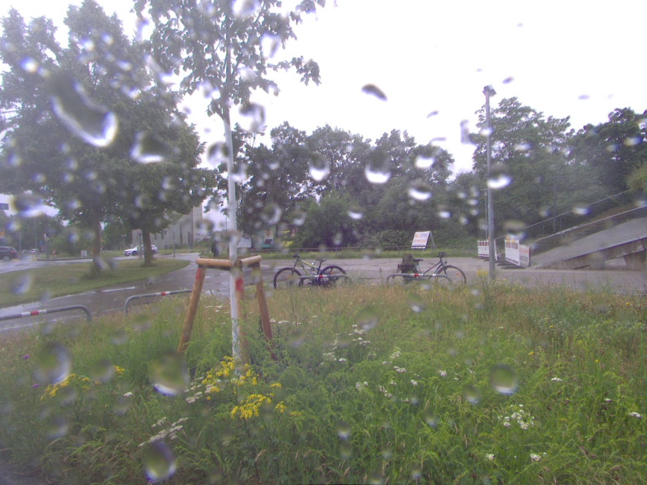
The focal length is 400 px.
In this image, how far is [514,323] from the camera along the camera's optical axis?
18.1 ft

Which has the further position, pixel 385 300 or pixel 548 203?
pixel 548 203

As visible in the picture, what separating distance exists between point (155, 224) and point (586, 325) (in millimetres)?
30864

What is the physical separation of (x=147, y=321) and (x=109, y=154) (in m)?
13.6

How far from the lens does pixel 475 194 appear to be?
137 ft

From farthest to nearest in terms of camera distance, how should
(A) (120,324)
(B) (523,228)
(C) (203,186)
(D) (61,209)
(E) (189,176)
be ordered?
(B) (523,228) → (C) (203,186) → (E) (189,176) → (D) (61,209) → (A) (120,324)

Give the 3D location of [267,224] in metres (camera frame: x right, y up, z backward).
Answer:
(-7.61, 2.45, -55.12)

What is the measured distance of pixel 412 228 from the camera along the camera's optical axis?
145 feet

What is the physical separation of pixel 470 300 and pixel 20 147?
15992 millimetres

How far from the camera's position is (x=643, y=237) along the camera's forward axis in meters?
13.0

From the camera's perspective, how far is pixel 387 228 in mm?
42948

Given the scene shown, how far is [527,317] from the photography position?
4.58 meters

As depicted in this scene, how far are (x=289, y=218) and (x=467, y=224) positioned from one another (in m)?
19.6

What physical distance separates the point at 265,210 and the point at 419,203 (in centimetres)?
1883

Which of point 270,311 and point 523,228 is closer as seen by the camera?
point 270,311

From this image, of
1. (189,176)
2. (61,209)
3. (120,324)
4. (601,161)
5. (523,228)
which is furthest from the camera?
(523,228)

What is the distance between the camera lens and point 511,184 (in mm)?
37801

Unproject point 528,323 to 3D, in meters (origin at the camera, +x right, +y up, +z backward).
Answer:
(2.71, -1.03, -5.13)

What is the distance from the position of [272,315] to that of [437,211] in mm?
35605

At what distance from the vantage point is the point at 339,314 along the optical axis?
629 centimetres

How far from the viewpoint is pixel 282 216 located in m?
48.6

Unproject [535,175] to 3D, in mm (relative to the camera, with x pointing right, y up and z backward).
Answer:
(20703, 6256, -38026)

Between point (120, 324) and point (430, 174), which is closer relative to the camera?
point (120, 324)
